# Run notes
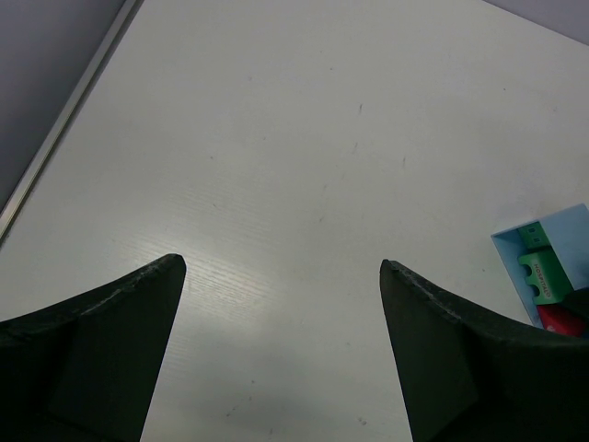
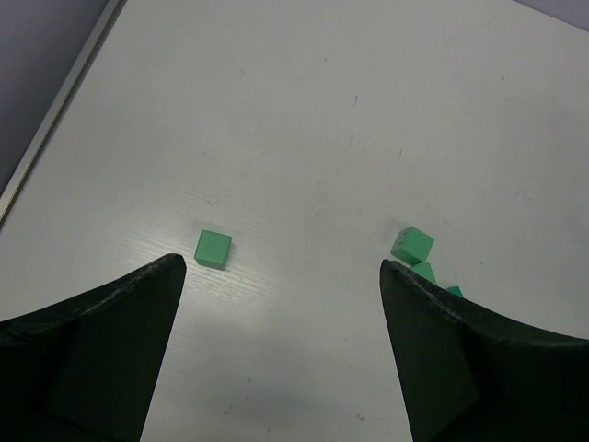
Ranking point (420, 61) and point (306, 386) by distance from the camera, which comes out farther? point (420, 61)
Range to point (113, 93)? ~390 mm
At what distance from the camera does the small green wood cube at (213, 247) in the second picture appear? ~343 mm
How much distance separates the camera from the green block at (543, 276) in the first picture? ~400 mm
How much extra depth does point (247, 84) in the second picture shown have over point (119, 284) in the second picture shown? ~315 mm
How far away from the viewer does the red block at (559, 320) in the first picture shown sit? ~406 mm
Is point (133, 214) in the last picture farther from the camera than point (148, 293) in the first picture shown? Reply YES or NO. YES
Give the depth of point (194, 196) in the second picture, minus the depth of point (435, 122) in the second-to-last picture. -87 mm
